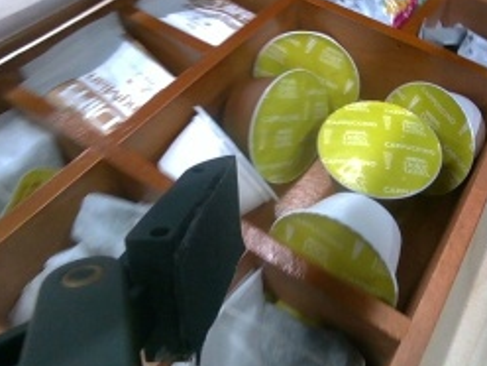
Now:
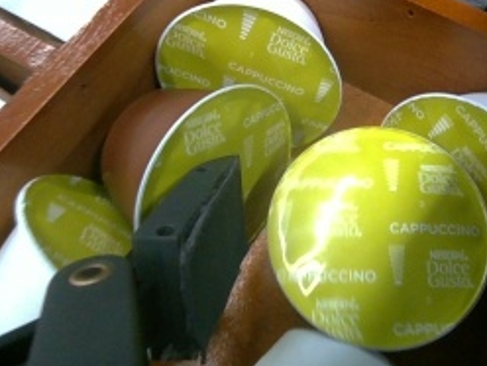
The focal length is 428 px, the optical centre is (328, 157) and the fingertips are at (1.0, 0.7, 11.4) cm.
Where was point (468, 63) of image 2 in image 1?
[432, 75]
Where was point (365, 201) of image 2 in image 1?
[371, 132]
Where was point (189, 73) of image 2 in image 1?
[272, 73]
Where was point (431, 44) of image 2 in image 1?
[410, 64]
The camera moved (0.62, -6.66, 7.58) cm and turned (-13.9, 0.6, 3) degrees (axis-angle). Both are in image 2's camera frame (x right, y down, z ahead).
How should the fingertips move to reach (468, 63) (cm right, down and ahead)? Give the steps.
Match in image 1: (432, 75)
Lens distortion: small
Without the rotation = (432, 75) rotated by (13.9, -0.6, -3) degrees = (428, -46)
Shift in y = -46 − 63 = -109 px
Pixels from centre = -46 − 157 = -203 px
Depth = (focal length × move down − pixels from centre × move ahead) ÷ shift = (428 × (-6.66) − (-203) × 7.58) ÷ (-109) = (-2850.48 − (-1538.74)) ÷ (-109) = -1311.74 ÷ (-109) = 12.0 cm
Right of the camera = (x − centre x) × depth ÷ focal length = (468 − 328) × 12.0 ÷ 428 = 3.9 cm
Down from the camera = (y − centre y) × depth ÷ focal length = (63 − 157) × 12.0 ÷ 428 = -2.6 cm
From the fingertips = (right, down, depth) − fingertips = (3.9, -2.6, 12.0) − (1.0, 0.7, 11.4) = (2.9, -3.3, 0.6) cm
Between the fingers? no
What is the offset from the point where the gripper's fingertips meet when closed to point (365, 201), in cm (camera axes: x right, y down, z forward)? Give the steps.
Match in image 1: (371, 132)
Lens distortion: small
Without the rotation = (371, 132) rotated by (13.9, -0.6, -3) degrees = (364, 22)
Shift in y = 22 − 201 = -179 px
Pixels from centre = 22 − 157 = -135 px
Depth = (focal length × move down − pixels from centre × move ahead) ÷ shift = (428 × (-6.66) − (-135) × 7.58) ÷ (-179) = (-2850.48 − (-1023.3)) ÷ (-179) = -1827.18 ÷ (-179) = 10.2 cm
Right of the camera = (x − centre x) × depth ÷ focal length = (365 − 328) × 10.2 ÷ 428 = 0.9 cm
Down from the camera = (y − centre y) × depth ÷ focal length = (201 − 157) × 10.2 ÷ 428 = 1.0 cm
From the fingertips = (right, down, depth) − fingertips = (0.9, 1.0, 10.2) − (1.0, 0.7, 11.4) = (-0.1, 0.3, -1.2) cm
Between the fingers? yes
